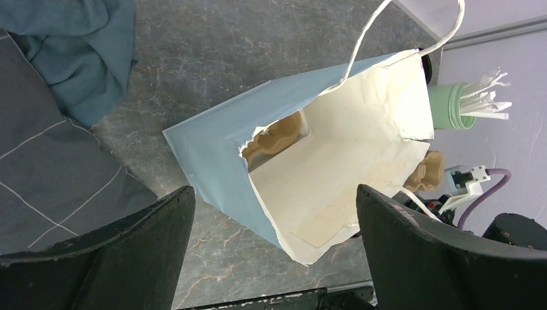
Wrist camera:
- distance camera the teal cloth seen at (71, 33)
Measure in inches.
= 11
- Do we move right or left to line up with the bag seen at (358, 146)?
= right
- State whether the teal cloth seen at (71, 33) appears left or right of the gripper.
= left
- How far ahead of the fingertips is the bag, measured along the gripper's pointing direction? Measure in inches.
= 7
